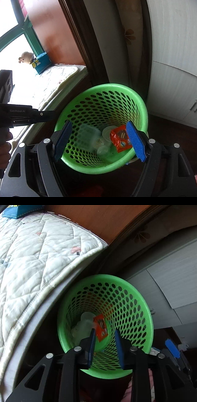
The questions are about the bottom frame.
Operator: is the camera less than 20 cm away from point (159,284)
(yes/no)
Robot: no
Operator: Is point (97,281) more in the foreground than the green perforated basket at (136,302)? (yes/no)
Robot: yes
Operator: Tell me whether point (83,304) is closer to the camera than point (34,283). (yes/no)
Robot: no
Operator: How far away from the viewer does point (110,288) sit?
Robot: The depth is 29.9 cm.
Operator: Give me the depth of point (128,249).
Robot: Somewhere near 48.5 cm.
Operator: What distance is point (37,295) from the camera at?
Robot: Roughly 10.8 cm.
